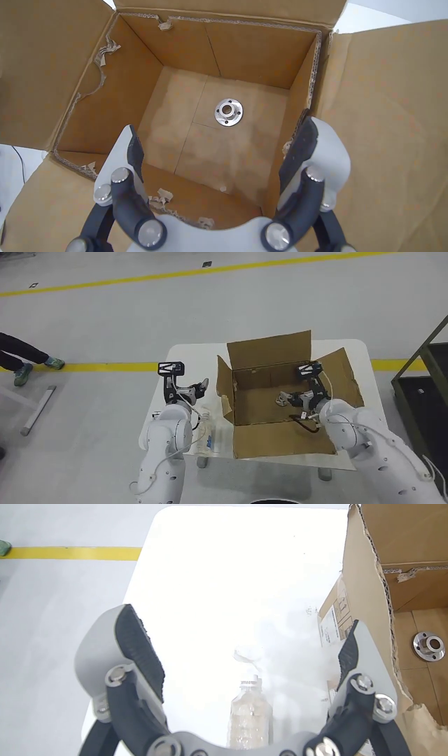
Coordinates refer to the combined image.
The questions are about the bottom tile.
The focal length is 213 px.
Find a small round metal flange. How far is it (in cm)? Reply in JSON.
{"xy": [428, 646], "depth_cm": 36.3}
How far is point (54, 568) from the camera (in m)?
1.265
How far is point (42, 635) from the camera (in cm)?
110.1
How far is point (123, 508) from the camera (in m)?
1.428
